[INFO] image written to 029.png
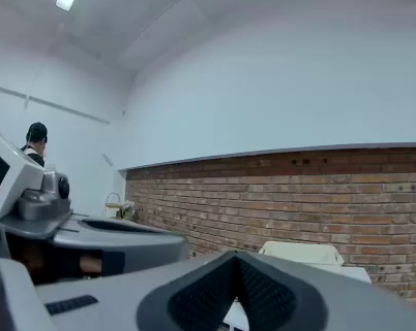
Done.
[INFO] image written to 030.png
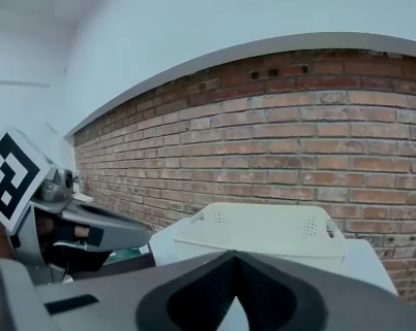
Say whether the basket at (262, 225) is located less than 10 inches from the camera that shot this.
nope
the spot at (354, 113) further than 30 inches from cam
nope
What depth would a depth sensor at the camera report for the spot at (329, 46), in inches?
13.5 inches
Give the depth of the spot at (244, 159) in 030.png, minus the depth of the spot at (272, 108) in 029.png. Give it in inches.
-10.3 inches
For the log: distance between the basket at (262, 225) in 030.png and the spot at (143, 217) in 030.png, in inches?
33.5 inches
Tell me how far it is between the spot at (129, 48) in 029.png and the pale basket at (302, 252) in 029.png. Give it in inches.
127.3 inches
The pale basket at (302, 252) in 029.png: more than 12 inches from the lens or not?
yep
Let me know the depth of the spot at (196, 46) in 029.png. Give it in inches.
60.1 inches
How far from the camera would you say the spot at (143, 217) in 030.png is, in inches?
40.1 inches
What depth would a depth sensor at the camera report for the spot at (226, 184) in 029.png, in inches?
45.9 inches
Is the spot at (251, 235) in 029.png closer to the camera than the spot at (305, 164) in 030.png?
nope
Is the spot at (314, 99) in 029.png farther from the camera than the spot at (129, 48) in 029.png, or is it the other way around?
the spot at (129, 48) in 029.png
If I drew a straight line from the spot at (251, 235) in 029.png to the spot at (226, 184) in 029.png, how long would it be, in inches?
16.6 inches
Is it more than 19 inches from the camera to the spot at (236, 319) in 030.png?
nope
